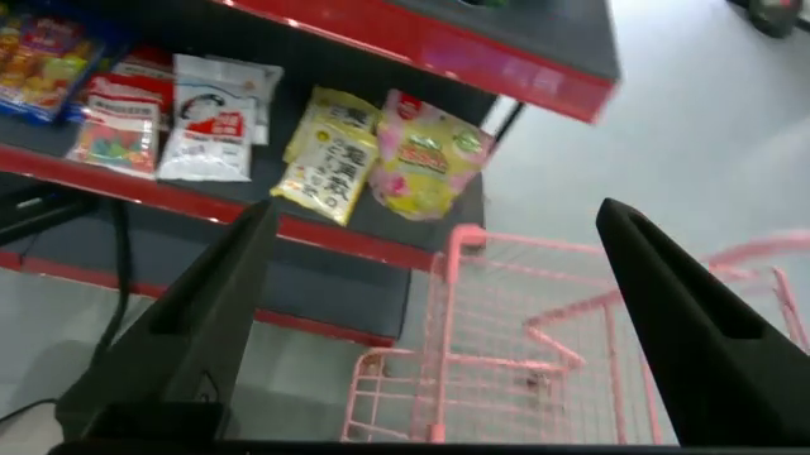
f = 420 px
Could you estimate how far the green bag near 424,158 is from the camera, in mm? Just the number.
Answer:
643
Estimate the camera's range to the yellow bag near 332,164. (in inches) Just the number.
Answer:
28.4
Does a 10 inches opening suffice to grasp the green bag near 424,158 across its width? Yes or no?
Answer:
yes
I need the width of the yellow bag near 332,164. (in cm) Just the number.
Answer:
12.1
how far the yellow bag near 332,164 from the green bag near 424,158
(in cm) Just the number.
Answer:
17.5
